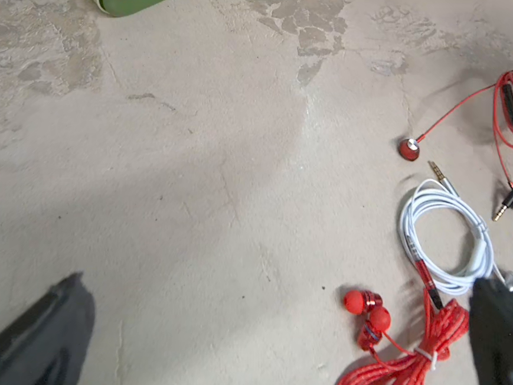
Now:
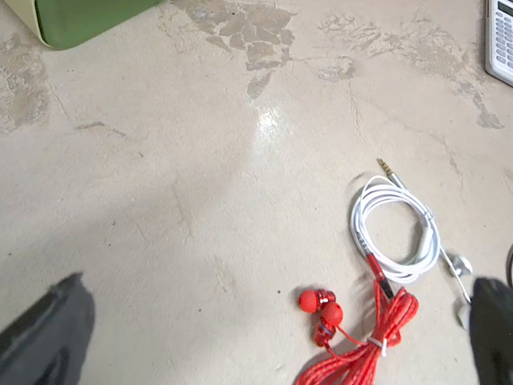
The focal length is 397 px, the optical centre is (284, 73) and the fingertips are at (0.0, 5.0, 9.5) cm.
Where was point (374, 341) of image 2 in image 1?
[422, 353]
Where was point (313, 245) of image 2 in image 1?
[359, 244]
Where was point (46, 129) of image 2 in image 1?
[98, 95]
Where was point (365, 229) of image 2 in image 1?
[414, 234]
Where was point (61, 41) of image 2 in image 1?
[117, 7]
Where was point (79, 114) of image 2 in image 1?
[131, 84]
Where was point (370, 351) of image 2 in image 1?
[418, 362]
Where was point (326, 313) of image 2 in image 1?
[372, 316]
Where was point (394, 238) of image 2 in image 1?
[444, 246]
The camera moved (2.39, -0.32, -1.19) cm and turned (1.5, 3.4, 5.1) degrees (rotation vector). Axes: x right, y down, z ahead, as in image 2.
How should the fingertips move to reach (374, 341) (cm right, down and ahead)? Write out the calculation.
Match in image 1: (422, 353)
Lens distortion: small
Without the rotation = (422, 353) rotated by (-1.5, -3.4, -5.1) degrees = (423, 350)
Disparity in x = 423 - 374 = 49 px
Pixels from centre = 423 - 284 = 139 px
Depth = (focal length · move right - pixels from centre · move ahead) / disparity = (397 · 2.39 - 139 · (-1.19)) / 49 = (948.83 - (-165.41)) / 49 = 1114.24 / 49 = 22.7 cm
Right of the camera ≈ 5.2 cm
Down from the camera ≈ 14.4 cm
From the fingertips = (right, down, depth) - fingertips = (5.2, 14.4, 22.7) - (0.0, 5.0, 9.5) = (5.2, 9.4, 13.2) cm
Between the fingers? no
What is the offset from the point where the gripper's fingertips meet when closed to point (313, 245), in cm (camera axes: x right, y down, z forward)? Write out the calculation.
Match in image 1: (359, 244)
Lens distortion: small
Without the rotation = (359, 244) rotated by (-1.5, -3.4, -5.1) degrees = (351, 248)
Disparity in x = 351 - 313 = 38 px
Pixels from centre = 351 - 284 = 67 px
Depth = (focal length · move right - pixels from centre · move ahead) / disparity = (397 · 2.39 - 67 · (-1.19)) / 38 = (948.83 - (-79.73)) / 38 = 1028.56 / 38 = 27.1 cm
Right of the camera ≈ 1.9 cm
Down from the camera ≈ 11.1 cm
From the fingertips = (right, down, depth) - fingertips = (1.9, 11.1, 27.1) - (0.0, 5.0, 9.5) = (1.9, 6.1, 17.6) cm
Between the fingers? no
